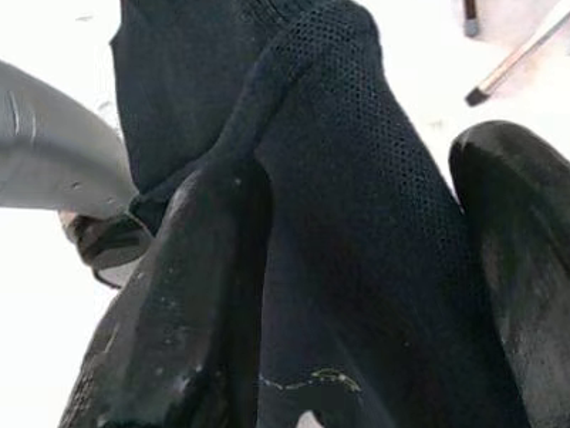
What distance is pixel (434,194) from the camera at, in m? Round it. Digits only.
0.09
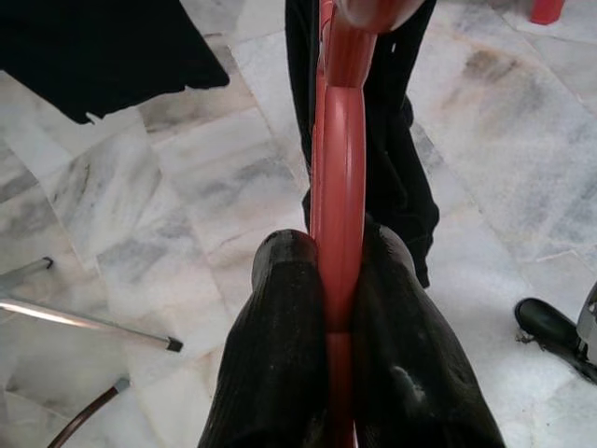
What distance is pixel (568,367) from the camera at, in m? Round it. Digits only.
0.69
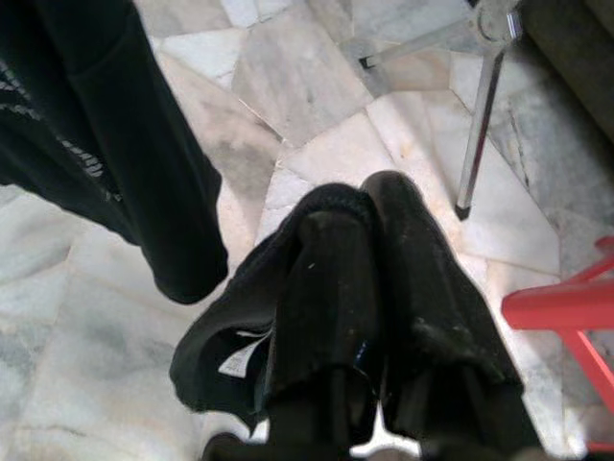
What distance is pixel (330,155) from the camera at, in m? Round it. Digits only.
0.83
